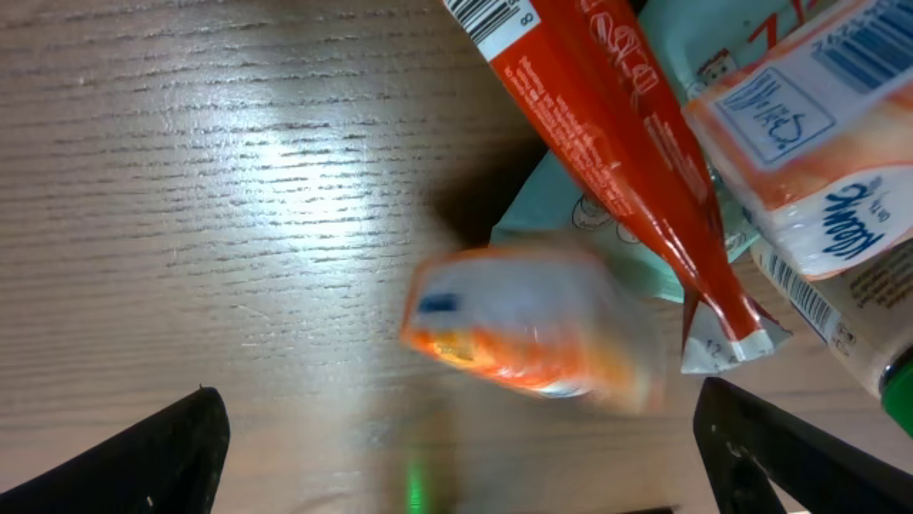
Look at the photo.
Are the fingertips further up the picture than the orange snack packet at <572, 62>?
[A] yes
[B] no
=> [B] no
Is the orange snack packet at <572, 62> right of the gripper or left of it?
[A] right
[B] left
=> [A] right
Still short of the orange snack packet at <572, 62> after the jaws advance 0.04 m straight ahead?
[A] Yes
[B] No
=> [B] No
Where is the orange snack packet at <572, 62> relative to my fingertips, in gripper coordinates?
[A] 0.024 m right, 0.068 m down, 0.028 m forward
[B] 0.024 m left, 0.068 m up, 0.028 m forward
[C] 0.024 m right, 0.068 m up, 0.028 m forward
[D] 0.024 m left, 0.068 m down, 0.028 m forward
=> [C] 0.024 m right, 0.068 m up, 0.028 m forward
